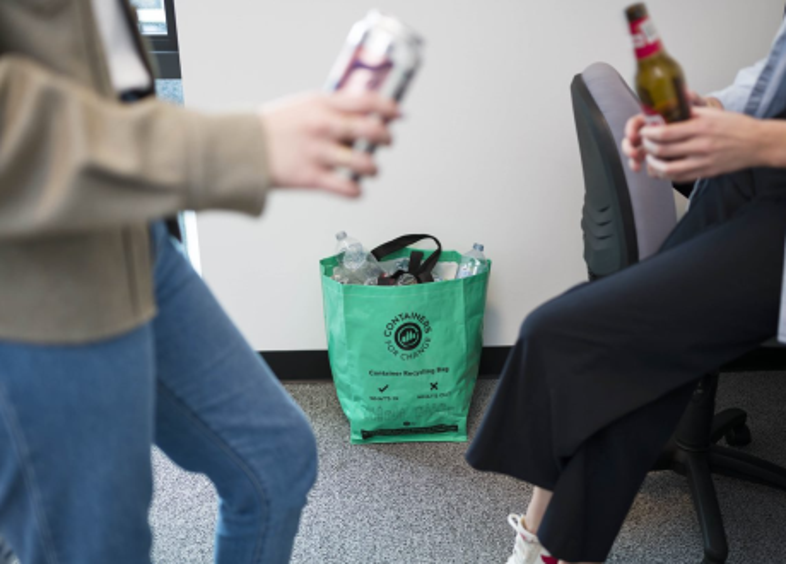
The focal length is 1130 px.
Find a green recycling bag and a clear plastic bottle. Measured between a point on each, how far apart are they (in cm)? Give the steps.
Green recycling bag: pixel (405, 354), depth ≈ 203.4 cm
Clear plastic bottle: pixel (356, 260), depth ≈ 214.3 cm
Difference in the image plane ≈ 19.5 cm
Depth difference = 214.3 - 203.4 = 10.9 cm
Straight-line distance = sqrt(difference in the image plane^2 + depth difference^2) = sqrt(19.5^2 + 10.9^2) = 22.3 cm
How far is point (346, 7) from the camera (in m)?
2.08
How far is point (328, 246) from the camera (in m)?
2.22
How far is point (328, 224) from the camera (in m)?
2.21
